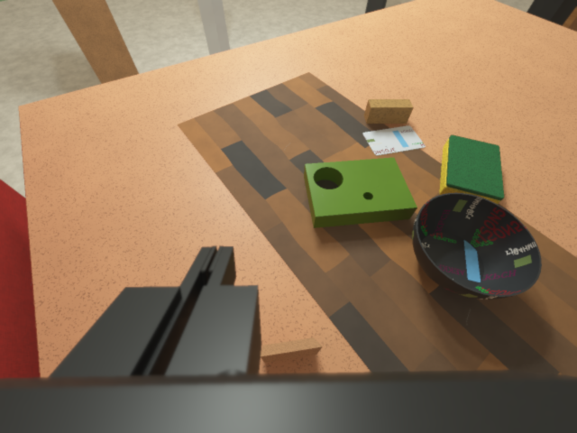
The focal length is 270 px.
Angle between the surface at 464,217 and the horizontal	64 deg
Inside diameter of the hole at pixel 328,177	39 millimetres
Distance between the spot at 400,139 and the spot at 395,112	46 millimetres
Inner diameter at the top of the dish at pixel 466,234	115 millimetres
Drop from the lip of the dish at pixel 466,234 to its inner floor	50 millimetres
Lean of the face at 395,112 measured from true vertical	2 deg
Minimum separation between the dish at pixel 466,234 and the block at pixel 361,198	13 millimetres
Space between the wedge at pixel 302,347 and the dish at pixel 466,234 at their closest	130 millimetres
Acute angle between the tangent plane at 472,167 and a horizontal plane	0 deg
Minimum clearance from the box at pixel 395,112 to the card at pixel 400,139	6 millimetres
